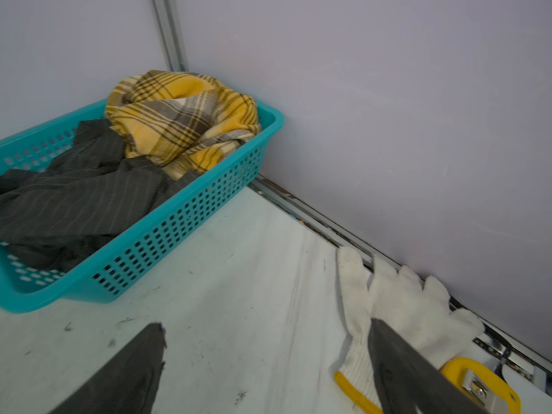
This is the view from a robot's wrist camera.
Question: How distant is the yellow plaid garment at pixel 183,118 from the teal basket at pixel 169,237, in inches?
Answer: About 6.1 inches.

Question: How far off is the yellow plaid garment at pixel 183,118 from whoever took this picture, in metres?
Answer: About 0.318 metres.

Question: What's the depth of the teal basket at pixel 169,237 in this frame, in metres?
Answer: About 0.282 metres.

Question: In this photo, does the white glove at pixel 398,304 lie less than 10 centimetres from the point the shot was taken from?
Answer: No.

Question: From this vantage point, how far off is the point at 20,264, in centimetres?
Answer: About 20.2 centimetres.

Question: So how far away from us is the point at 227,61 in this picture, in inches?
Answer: About 14.6 inches.

